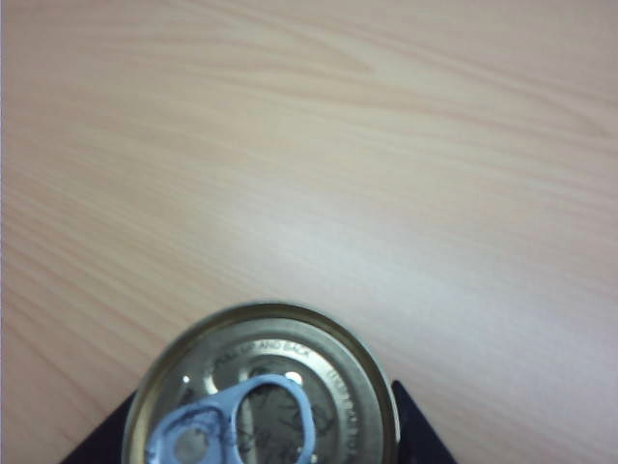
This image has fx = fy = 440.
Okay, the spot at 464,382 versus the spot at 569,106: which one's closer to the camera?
The spot at 464,382
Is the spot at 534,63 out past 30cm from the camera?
Nope
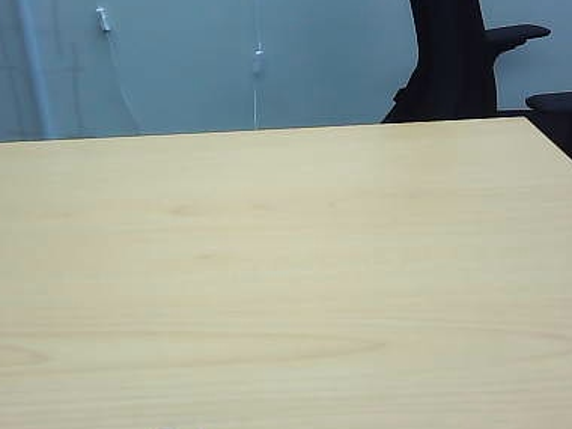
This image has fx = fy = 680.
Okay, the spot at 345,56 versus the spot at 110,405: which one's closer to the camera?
The spot at 110,405
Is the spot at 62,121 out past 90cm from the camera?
Yep
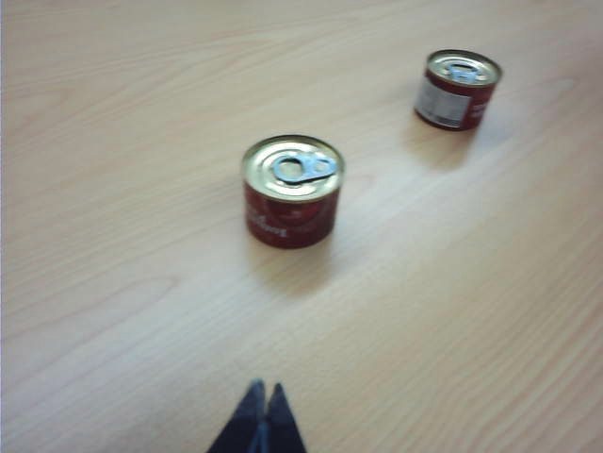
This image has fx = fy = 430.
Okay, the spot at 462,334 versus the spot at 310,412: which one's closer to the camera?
The spot at 310,412
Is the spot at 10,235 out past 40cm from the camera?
Nope
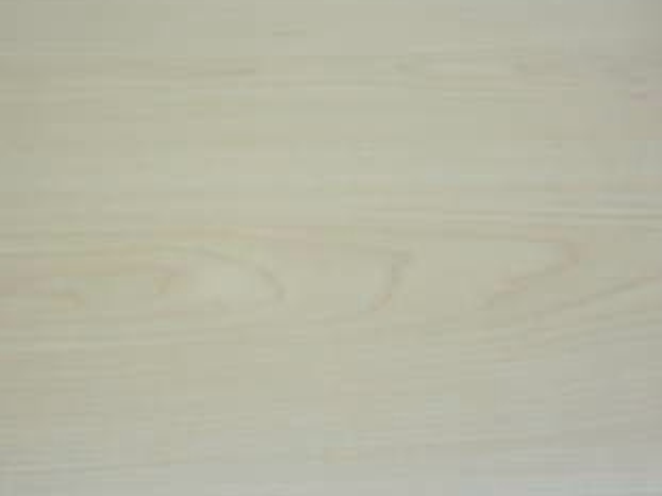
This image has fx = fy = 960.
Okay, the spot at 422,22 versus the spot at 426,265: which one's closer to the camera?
The spot at 426,265
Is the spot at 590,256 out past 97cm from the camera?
Nope
